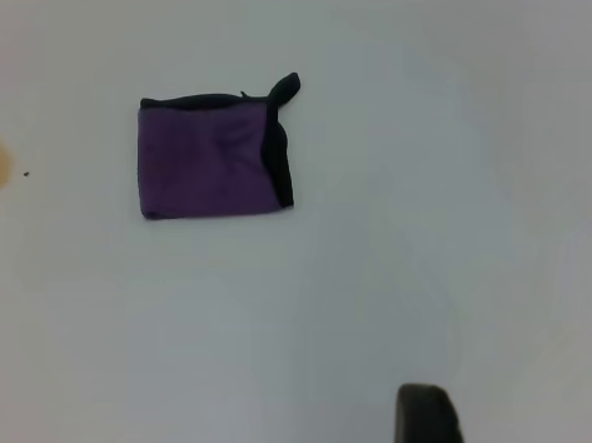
Input: From the camera's point of view, is the spot at column 357, row 242 or the spot at column 215, row 43 farther away? Reply in plain English.
Output: Seen from the camera, of the spot at column 215, row 43 and the spot at column 357, row 242 the further one is the spot at column 215, row 43.
Input: From where this photo was taken, how far away is the spot at column 242, row 364? Answer in cm. A rough figure will do. Reply in plain English.
Output: The spot at column 242, row 364 appears at a camera distance of 49 centimeters.
Input: Range to the spot at column 98, row 35? Answer in cm. A rough figure will do. Reply in plain English.
Output: The photo places the spot at column 98, row 35 at a depth of 66 centimeters.
